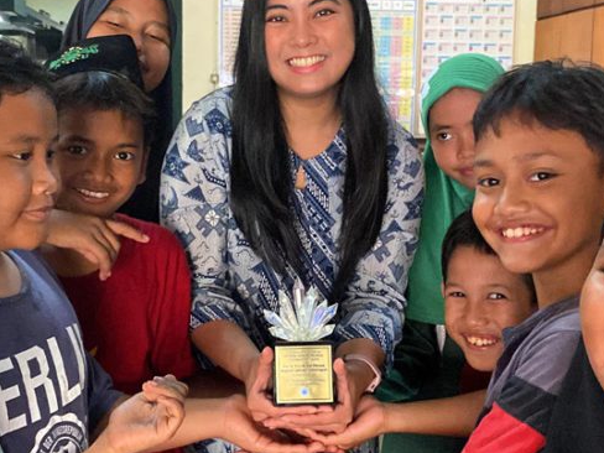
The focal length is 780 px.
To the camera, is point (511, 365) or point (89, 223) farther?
point (89, 223)

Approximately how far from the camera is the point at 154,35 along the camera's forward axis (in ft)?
7.62

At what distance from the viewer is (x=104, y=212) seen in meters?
1.74

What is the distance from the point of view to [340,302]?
1.85 meters

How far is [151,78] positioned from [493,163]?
3.95 ft

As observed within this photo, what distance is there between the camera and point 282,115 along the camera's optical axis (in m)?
1.87

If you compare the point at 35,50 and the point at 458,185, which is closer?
the point at 458,185

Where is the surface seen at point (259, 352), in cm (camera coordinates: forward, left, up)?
(172, 9, -28)

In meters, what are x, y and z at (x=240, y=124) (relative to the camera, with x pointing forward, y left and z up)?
(1.83, 0.14, 0.24)

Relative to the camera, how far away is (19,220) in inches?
51.1

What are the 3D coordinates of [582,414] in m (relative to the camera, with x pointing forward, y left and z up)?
(1.11, -0.39, -0.26)

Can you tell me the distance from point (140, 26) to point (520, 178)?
1.33m

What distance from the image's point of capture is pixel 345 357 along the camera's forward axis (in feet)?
5.53

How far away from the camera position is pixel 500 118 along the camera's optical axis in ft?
4.85

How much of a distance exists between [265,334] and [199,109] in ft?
1.81

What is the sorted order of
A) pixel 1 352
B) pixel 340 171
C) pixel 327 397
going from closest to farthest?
pixel 1 352 → pixel 327 397 → pixel 340 171

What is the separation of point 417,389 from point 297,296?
0.65m

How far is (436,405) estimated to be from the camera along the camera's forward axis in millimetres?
1676

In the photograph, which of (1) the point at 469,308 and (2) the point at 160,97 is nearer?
(1) the point at 469,308

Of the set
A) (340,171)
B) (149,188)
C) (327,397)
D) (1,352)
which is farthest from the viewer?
(149,188)

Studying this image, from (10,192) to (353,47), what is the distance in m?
0.89

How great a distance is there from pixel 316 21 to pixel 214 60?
4.73m

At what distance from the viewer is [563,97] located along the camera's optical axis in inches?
56.5
